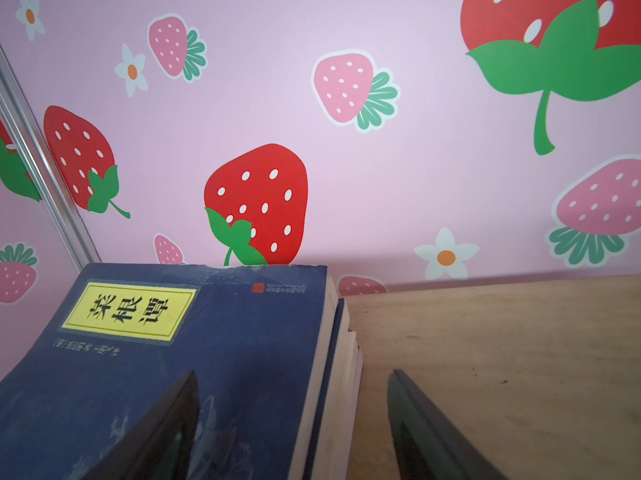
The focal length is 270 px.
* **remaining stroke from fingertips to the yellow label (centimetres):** 7.0
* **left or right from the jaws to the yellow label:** left
